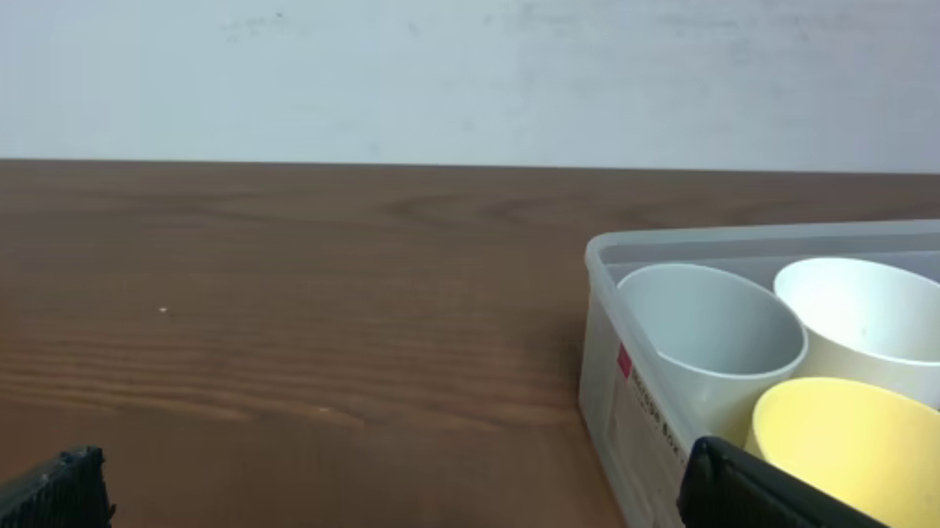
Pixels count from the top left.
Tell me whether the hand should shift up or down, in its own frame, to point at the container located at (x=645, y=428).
Down.
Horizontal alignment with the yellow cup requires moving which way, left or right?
Right.
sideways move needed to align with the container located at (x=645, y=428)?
3.8 inches to the right.
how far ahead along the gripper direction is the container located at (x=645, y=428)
4.0 inches.
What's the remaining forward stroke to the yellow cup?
3.9 inches.
